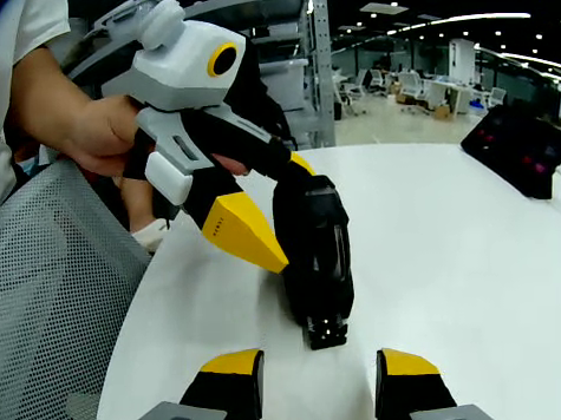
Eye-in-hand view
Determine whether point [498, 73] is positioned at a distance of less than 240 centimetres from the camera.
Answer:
Nope.
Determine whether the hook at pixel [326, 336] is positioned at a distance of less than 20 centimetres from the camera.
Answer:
Yep.
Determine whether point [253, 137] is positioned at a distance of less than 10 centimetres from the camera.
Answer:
Nope.
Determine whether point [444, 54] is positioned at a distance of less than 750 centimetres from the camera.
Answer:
Yep.
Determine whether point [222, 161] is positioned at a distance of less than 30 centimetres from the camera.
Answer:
Yep.
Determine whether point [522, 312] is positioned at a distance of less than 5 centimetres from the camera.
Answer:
Nope.
